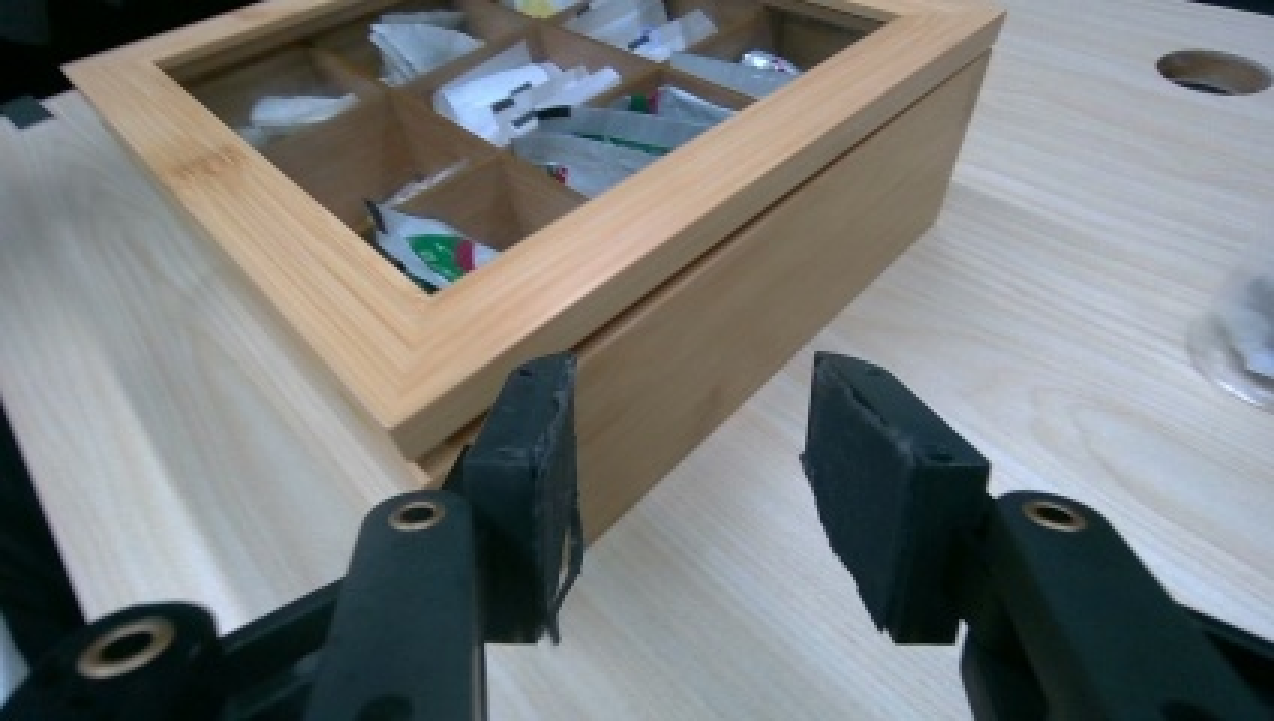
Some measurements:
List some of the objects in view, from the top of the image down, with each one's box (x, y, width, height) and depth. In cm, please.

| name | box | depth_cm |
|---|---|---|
| wooden compartment box | [66, 0, 935, 535] | 15.6 |
| tea bag packet | [625, 9, 93, 54] | 27.6 |
| tea bag packet | [370, 12, 114, 75] | 25.2 |
| tea bag packet | [433, 42, 186, 105] | 24.6 |
| tea bag packet | [739, 51, 63, 24] | 24.6 |
| tea bag packet | [670, 54, 126, 45] | 22.0 |
| tea bag packet | [610, 84, 126, 42] | 21.3 |
| tea bag packet | [237, 93, 121, 54] | 24.1 |
| tea bag packet | [538, 108, 171, 48] | 19.7 |
| tea bag packet | [511, 132, 147, 66] | 19.8 |
| tea bag packet | [367, 204, 132, 87] | 17.5 |
| clear plastic cup | [1187, 240, 87, 172] | 21.8 |
| tea bag packet | [1217, 267, 57, 115] | 21.8 |

